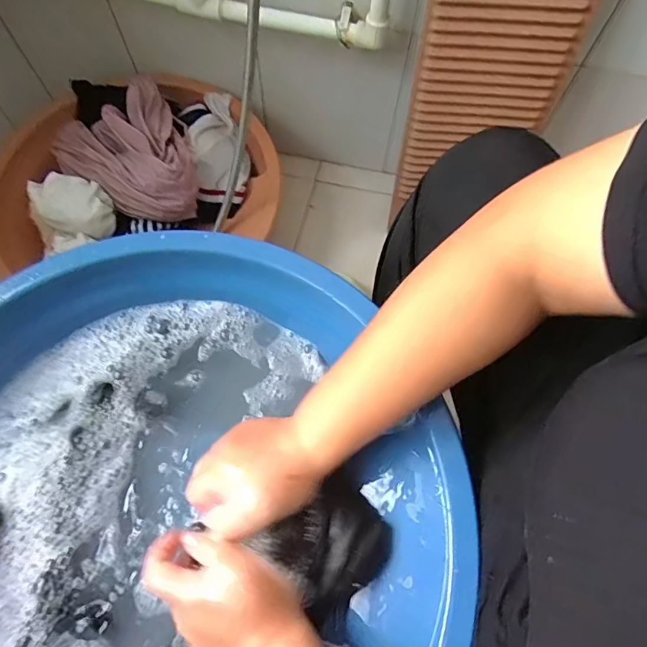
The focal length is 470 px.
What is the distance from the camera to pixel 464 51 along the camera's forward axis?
602 mm

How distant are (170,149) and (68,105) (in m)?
0.290

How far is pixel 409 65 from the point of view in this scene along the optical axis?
748 mm

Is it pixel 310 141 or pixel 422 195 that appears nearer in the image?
pixel 422 195

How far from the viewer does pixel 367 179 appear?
38.56 inches

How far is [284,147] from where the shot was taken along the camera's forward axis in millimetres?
971

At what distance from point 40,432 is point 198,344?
163mm

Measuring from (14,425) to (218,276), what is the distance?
238 millimetres

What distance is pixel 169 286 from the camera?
471 millimetres

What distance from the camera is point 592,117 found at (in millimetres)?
738

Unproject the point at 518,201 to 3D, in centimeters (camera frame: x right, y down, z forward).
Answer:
(11.4, -7.1, 27.4)

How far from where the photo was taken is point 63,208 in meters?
0.711

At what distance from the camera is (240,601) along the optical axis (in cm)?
30.1

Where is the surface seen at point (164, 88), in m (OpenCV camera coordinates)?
(-0.291, -0.429, 0.856)

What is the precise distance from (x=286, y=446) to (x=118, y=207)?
580 millimetres

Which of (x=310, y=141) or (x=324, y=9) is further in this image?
(x=310, y=141)

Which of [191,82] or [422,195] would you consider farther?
[191,82]

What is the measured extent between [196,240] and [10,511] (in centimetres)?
28.8

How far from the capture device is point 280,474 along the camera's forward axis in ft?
1.088

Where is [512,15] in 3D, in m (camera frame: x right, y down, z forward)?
(0.227, -0.369, 0.561)

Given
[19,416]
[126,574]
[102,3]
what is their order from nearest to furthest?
[126,574] → [19,416] → [102,3]

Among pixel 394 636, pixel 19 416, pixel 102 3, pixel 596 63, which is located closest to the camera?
pixel 394 636

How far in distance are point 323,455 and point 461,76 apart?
1.804 ft
